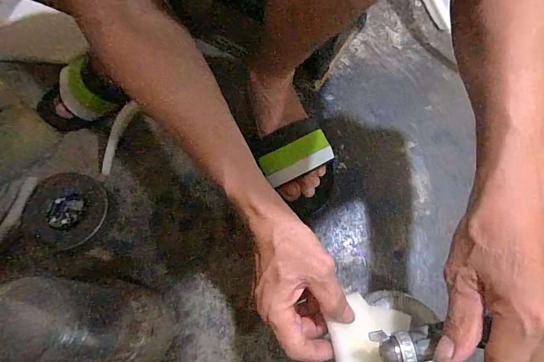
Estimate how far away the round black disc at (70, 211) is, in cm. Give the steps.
Opposite edges: (22, 212), (107, 212)
True size ≈ 12.1 cm
Apparent size = 107 - 22 = 85 px
Focal length ≈ 340 px
Distance = focal length × true size / apparent size = 340 × 12.1 / 85 = 48.4 cm
